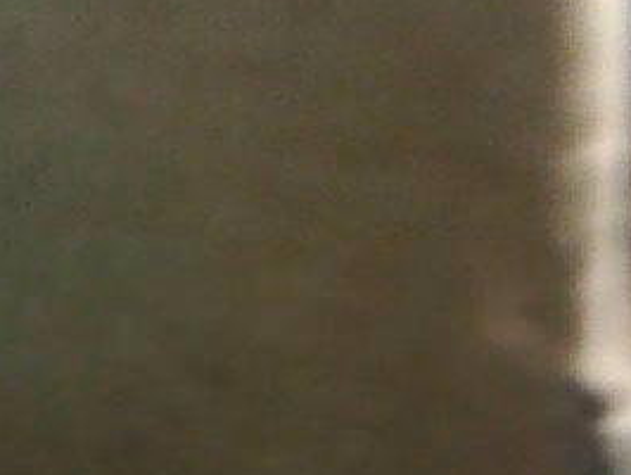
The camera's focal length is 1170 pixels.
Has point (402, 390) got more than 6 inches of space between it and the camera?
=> No.
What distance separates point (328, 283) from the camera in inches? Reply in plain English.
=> Measured from the camera, point (328, 283) is 3.4 inches away.
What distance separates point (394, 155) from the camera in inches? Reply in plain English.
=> Point (394, 155) has a depth from the camera of 3.2 inches.
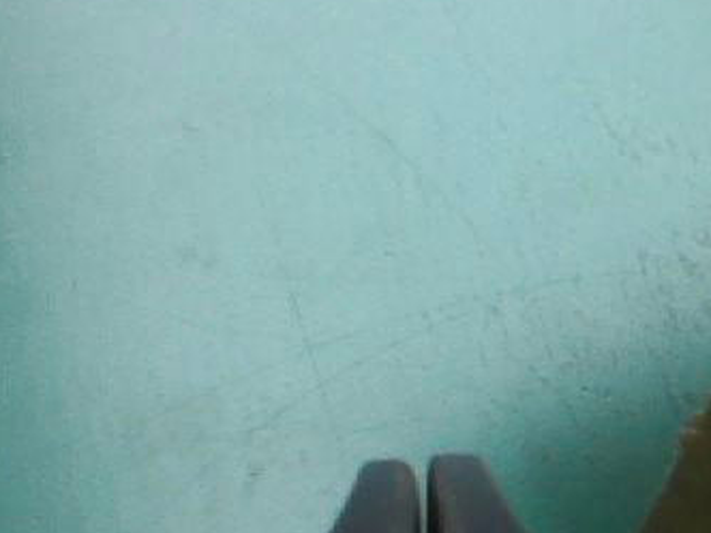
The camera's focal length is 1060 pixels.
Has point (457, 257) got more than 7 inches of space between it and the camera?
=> Yes.
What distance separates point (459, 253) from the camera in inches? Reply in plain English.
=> Measured from the camera, point (459, 253) is 16.5 inches away.
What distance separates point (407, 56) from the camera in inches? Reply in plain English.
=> Point (407, 56) has a depth from the camera of 17.6 inches.
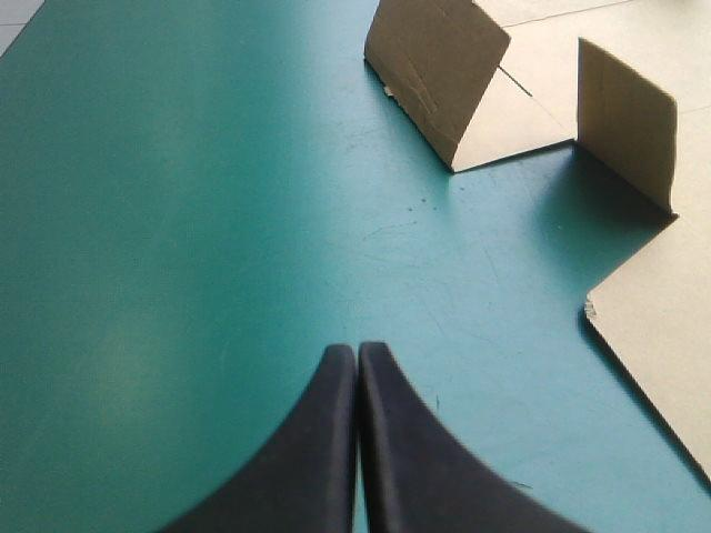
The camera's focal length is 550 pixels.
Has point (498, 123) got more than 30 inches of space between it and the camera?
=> No.
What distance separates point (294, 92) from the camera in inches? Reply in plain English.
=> Measured from the camera, point (294, 92) is 18.6 inches away.
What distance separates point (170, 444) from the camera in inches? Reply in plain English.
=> Point (170, 444) has a depth from the camera of 10.6 inches.
